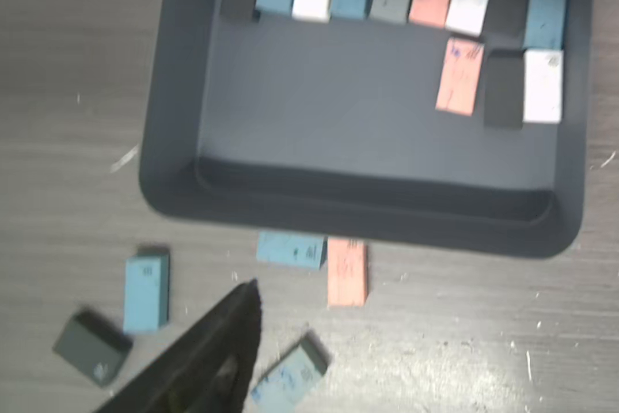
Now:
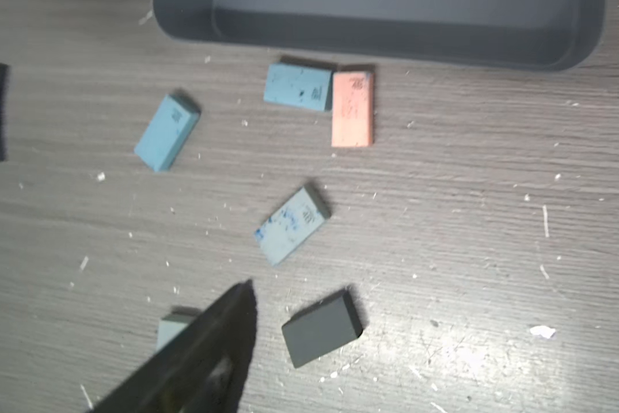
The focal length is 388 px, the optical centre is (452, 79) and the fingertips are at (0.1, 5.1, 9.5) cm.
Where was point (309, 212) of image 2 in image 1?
[306, 370]
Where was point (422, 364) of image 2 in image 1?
out of view
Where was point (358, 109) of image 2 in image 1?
[353, 268]
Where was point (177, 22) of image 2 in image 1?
[162, 181]
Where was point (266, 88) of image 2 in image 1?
[259, 246]
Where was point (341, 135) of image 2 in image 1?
[337, 294]
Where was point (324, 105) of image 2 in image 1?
[319, 263]
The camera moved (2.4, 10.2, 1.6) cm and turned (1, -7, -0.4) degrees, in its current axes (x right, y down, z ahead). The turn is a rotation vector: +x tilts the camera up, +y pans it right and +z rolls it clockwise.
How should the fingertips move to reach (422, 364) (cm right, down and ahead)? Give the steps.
In image 1: out of view, so can't triangulate
Estimated depth ≈ 22.9 cm
Right of the camera ≈ -1.8 cm
Down from the camera ≈ 15.7 cm
From the fingertips = (right, down, depth) − fingertips = (-1.8, 15.7, 22.9) − (0.1, 5.1, 9.5) = (-1.9, 10.6, 13.4) cm
Would the fingertips close on that exact spot? no
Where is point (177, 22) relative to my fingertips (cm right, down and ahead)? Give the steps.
In image 1: (162, 181)
Lens distortion: small
Corrected for the turn = (162, 181) rotated by (-1, 7, 0.4) degrees = (228, 178)
Parallax in y = 178 − 22 = 156 px
Pixels from centre = 178 − 79 = 99 px
Depth = (focal length × move down − pixels from centre × move ahead) ÷ parallax = (388 × 10.2 − 99 × 1.6) ÷ 156 = (3957.6 − 158.4) ÷ 156 = 3799.2 ÷ 156 = 24.4 cm
Right of the camera ≈ -17.3 cm
Down from the camera ≈ -3.4 cm
From the fingertips = (right, down, depth) − fingertips = (-17.3, -3.4, 24.4) − (0.1, 5.1, 9.5) = (-17.4, -8.5, 14.9) cm
Would the fingertips close on that exact spot? no
